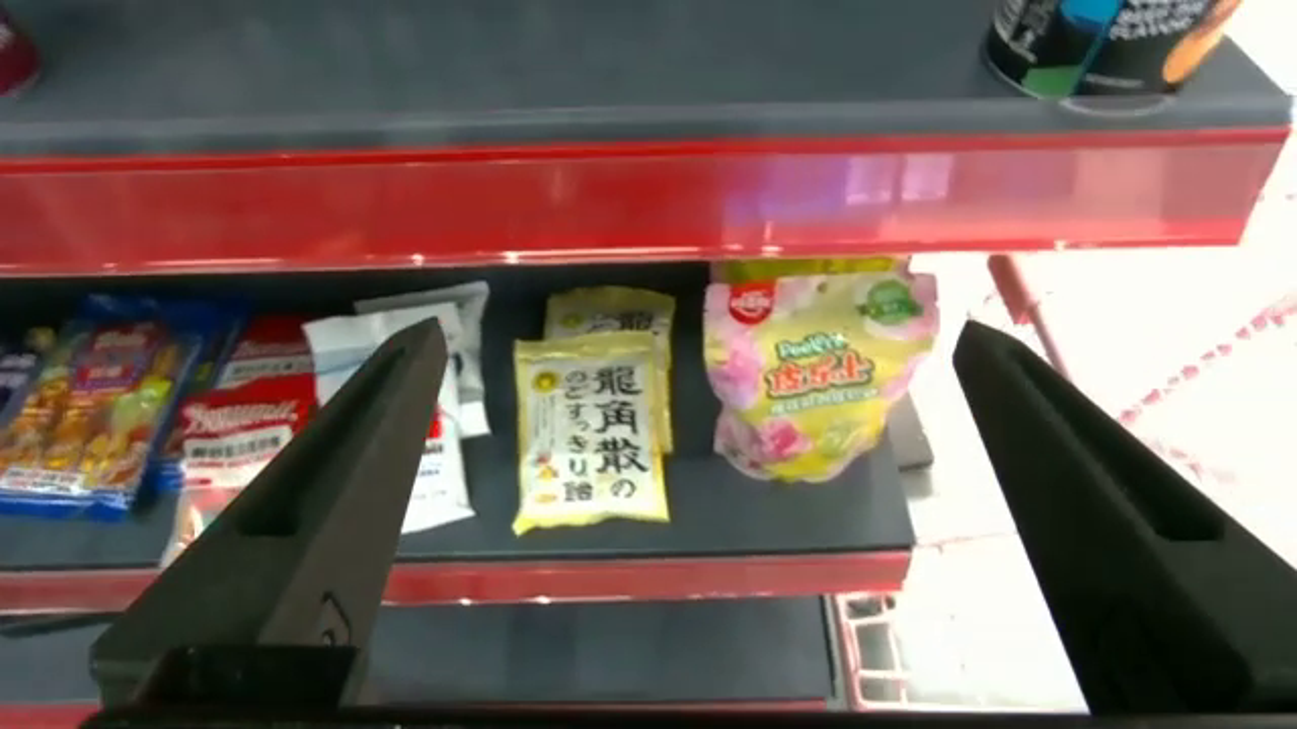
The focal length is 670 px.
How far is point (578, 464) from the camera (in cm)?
58.7
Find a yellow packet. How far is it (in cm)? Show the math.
Pixel: (582, 375)
Opposite edges: (576, 337), (591, 523)
Size in pixels = sqrt((591 - 576)^2 + (523 - 337)^2) = 187 px
Actual size ≈ 17.4 cm
Depth = focal length * actual size / size in pixels = 670 * 17.4 / 187 = 62.3 cm
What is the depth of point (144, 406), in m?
0.617
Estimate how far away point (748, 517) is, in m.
0.586
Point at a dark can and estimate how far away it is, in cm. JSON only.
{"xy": [1069, 47], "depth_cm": 20.0}
